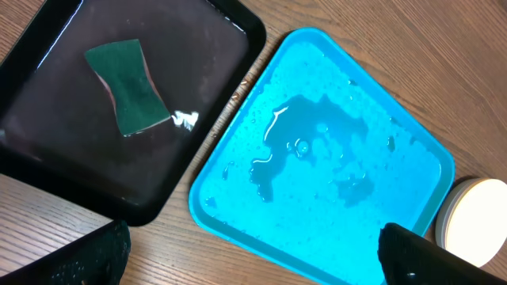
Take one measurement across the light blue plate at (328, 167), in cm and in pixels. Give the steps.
Actual size ≈ 30.4 cm
Edges: (274, 261), (383, 90)
Size in pixels = √((383 − 274)² + (261 − 90)²) = 203 px
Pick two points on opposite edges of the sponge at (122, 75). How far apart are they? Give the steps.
Actual size ≈ 8.9 cm
Edges: (109, 43), (145, 128)
Size in pixels = √((145 − 109)² + (128 − 43)²) = 92 px
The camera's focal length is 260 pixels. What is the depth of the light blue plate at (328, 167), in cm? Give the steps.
Distance from the camera = focal length × actual size / size in pixels = 260 × 30.4 / 203 = 38.9 cm
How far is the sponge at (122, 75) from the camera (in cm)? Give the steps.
Distance from the camera = focal length × actual size / size in pixels = 260 × 8.9 / 92 = 25.2 cm
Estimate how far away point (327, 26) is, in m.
0.362
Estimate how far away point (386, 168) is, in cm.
42.8
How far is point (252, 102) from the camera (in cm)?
33.5
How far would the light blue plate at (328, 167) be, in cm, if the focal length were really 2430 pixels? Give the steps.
Distance from the camera = focal length × actual size / size in pixels = 2430 × 30.4 / 203 = 363.9 cm
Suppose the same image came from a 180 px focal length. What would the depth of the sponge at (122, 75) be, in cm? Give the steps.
Distance from the camera = focal length × actual size / size in pixels = 180 × 8.9 / 92 = 17.4 cm
